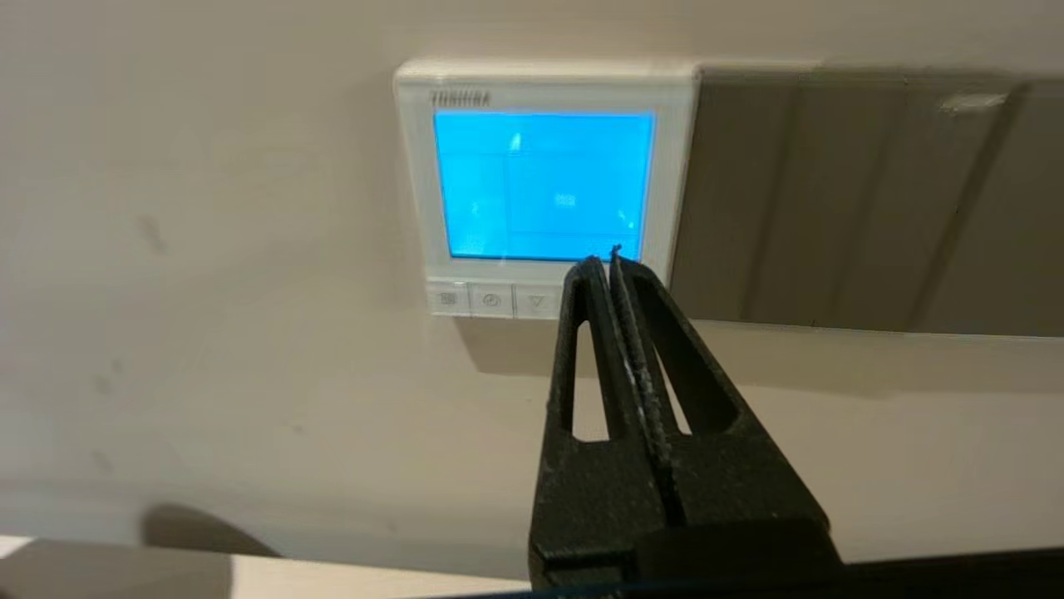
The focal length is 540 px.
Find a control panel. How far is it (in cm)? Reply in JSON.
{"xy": [544, 78], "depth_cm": 14.5}
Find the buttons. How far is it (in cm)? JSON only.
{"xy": [490, 300], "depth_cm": 18.5}
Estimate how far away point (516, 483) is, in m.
0.27
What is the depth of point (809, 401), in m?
0.22
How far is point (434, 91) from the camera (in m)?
0.15
